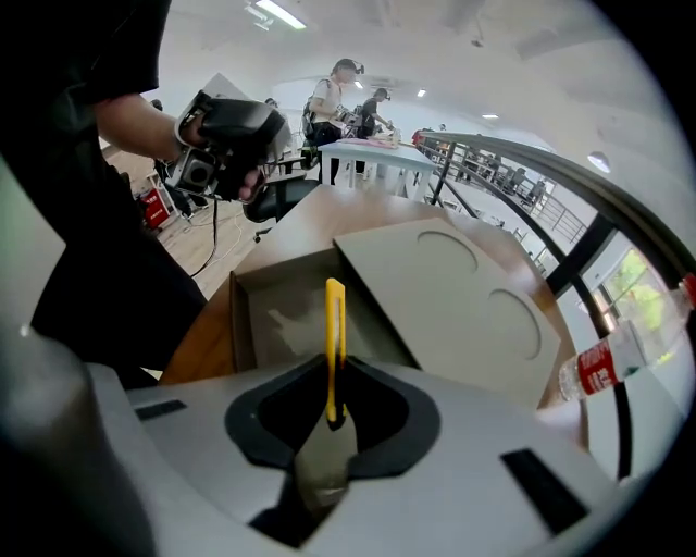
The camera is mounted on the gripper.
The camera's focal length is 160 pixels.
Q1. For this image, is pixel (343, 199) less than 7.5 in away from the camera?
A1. No

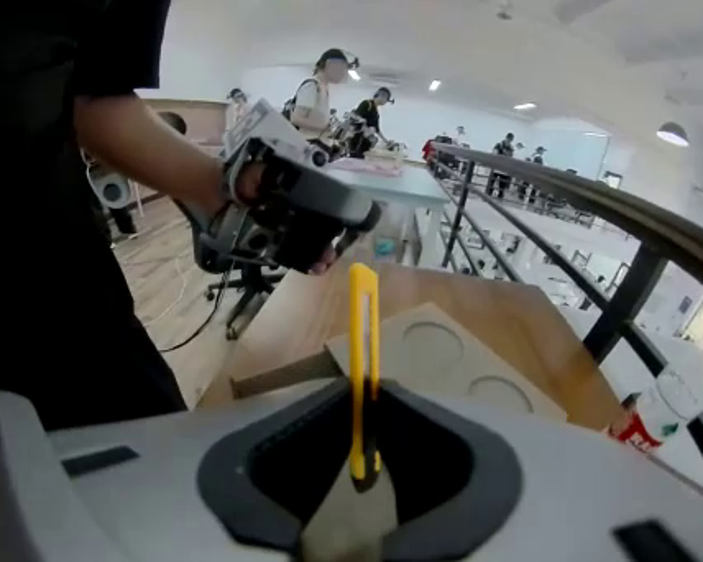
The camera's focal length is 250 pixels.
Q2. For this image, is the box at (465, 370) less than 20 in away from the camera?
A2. Yes

